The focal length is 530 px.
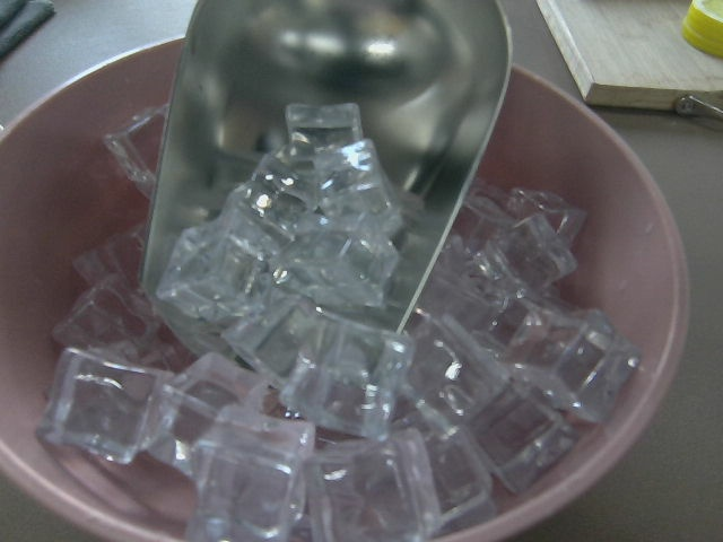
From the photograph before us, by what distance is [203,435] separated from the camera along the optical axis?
5.30 inches

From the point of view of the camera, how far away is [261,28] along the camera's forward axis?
0.175 m

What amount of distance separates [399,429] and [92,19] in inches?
16.60

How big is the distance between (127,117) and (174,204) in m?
0.048

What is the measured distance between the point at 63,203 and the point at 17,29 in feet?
0.933

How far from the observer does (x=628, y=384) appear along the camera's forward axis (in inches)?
5.67

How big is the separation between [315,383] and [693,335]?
0.196 m

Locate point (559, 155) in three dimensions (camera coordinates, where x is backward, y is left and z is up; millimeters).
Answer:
(-202, -76, 46)

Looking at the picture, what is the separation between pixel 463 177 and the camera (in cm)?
17.0

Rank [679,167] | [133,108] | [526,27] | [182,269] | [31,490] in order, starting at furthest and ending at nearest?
[526,27] → [679,167] → [133,108] → [182,269] → [31,490]

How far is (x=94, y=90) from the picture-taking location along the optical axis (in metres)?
0.187

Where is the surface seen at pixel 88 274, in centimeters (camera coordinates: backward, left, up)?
(-18.9, 9.8, 0.0)

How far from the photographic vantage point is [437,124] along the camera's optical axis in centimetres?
18.0

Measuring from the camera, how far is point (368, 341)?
151mm

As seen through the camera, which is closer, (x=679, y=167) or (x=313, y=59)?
(x=313, y=59)

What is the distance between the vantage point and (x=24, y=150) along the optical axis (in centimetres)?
17.2

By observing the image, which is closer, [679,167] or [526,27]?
[679,167]

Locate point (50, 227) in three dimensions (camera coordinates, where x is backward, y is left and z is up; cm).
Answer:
(-18.3, 10.9, 1.6)

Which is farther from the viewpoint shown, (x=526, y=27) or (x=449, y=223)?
(x=526, y=27)

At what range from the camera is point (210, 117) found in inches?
7.03

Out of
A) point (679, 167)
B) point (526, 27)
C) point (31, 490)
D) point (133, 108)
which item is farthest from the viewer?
point (526, 27)

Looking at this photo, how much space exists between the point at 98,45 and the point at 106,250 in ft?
0.884

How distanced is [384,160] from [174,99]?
0.072 meters
